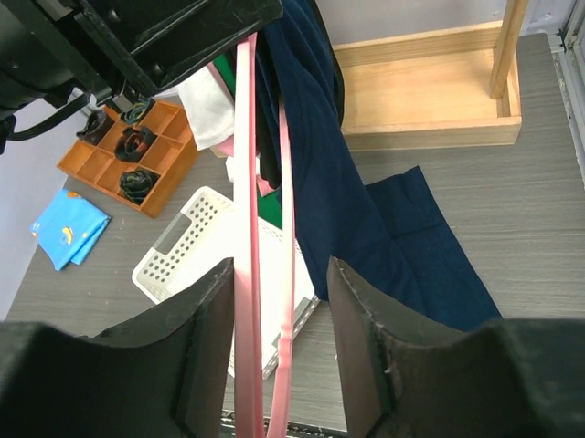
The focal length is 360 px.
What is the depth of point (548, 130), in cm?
57.6
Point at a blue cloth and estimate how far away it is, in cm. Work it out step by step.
Location: (69, 227)
Opposite edges: (48, 254), (90, 203)
Size in the image = √((90 − 48)² + (254 − 203)²) = 66 px
Real size ≈ 15.0 cm
Distance from the camera = focal length × real size ÷ size in the image = 360 × 15.0 ÷ 66 = 81.8 cm
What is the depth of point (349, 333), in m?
0.102
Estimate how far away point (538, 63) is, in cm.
63.4
